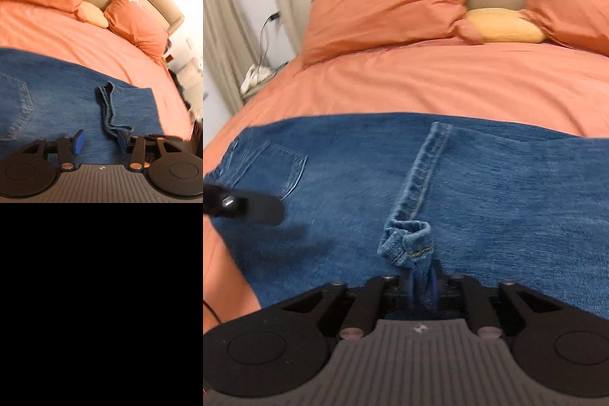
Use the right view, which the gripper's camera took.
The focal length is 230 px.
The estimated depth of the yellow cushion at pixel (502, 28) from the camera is 0.46 m.
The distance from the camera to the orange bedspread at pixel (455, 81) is 0.37 m.
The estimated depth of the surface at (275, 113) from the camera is 0.54 m.
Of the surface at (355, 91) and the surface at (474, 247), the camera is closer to the surface at (474, 247).
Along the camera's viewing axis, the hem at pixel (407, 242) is 0.14 m out.
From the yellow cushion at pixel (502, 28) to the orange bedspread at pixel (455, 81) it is 0.32 m.
